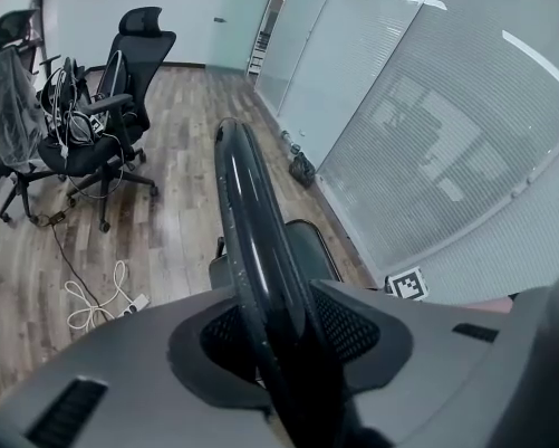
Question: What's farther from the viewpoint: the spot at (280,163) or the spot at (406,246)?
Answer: the spot at (280,163)

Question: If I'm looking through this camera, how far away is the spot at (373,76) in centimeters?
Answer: 84.3 cm

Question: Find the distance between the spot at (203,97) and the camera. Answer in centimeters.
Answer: 187.3 cm

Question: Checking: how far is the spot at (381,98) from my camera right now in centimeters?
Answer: 86.8 cm

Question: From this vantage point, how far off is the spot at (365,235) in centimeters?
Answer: 128.9 cm

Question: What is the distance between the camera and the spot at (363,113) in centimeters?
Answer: 102.5 cm

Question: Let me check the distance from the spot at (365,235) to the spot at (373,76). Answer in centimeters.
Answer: 124.2 cm

